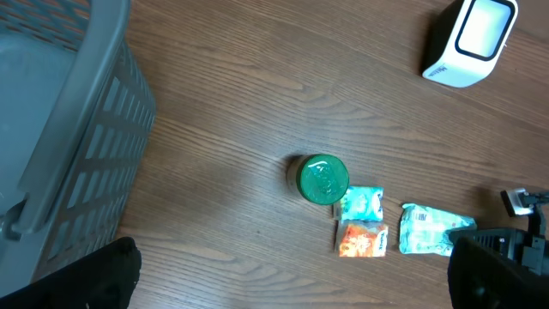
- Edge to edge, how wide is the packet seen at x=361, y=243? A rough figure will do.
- Around 52mm
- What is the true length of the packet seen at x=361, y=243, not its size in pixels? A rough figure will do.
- Around 73mm
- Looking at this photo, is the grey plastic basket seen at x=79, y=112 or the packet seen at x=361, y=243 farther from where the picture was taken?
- The packet
